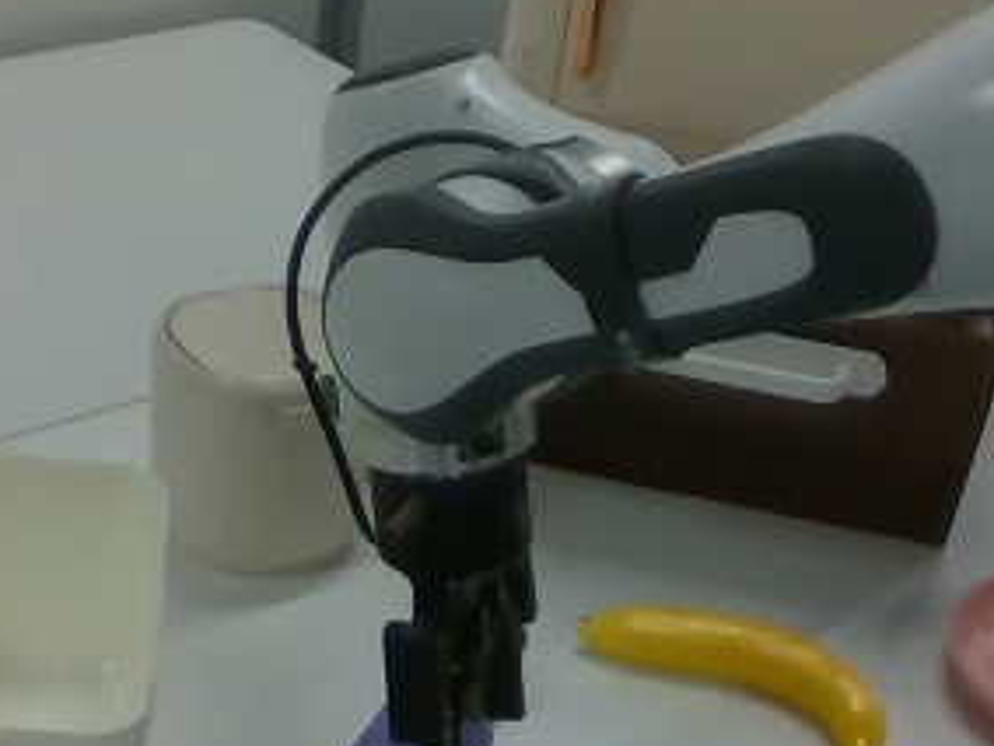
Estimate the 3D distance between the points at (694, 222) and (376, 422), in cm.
25.9
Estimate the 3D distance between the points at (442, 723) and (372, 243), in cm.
26.0
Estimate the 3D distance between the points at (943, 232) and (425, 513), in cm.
33.0
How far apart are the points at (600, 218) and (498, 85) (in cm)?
17.2
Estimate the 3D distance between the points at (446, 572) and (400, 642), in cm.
4.0
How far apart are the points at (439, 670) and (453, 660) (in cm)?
4.1
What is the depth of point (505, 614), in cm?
104.6
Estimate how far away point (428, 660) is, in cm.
96.9
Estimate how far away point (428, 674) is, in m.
0.971
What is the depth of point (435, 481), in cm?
101.3
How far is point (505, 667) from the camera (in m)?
1.088
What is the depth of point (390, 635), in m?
0.975
